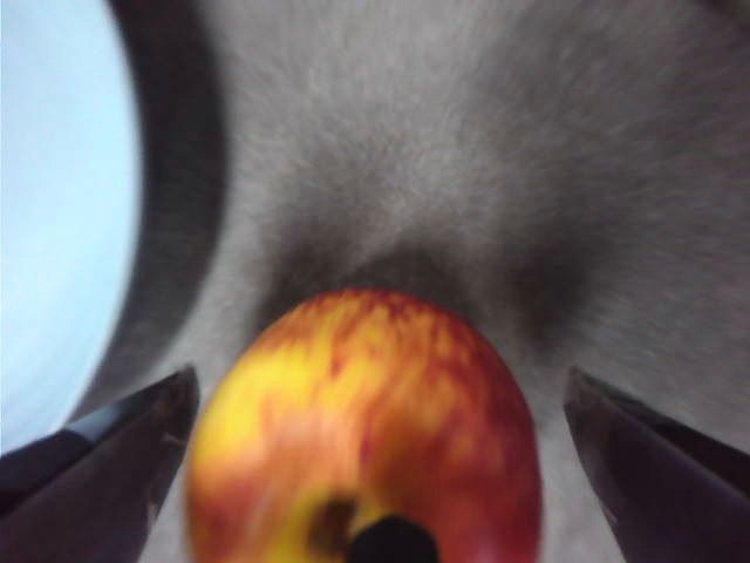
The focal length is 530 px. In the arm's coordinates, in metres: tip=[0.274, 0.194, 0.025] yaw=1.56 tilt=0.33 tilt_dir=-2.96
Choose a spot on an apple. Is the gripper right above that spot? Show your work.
Apple: at (370, 409)
Spot straight below the gripper: (383, 382)
Gap right in the picture ≈ 0.000 m
Gap up in the picture ≈ 0.008 m (measured in the arm's xy plane; from this camera angle, the point appears below the landing spot)
Picture right, in the arm's axes = (cos(yaw), sin(yaw)) = (cos(1.56), sin(1.56)) = (0.011, 1.000)
Picture up, in the arm's axes = (-sin(yaw), cos(yaw)) = (-1.000, 0.011)
Move = gap right × picture right + gap up × picture up = 0.000 × (0.011, 1.000) + 0.008 × (-1.000, 0.011) = (-0.008, 0.000) m
Target = tip + move = (0.274, 0.194) + (-0.008, 0.000) = (0.266, 0.194) m
Distance to move = √((-0.008)² + 0.000²) = 0.008 m
Lined up (within 0.02 m)? 0.008 < 0.02, so yes
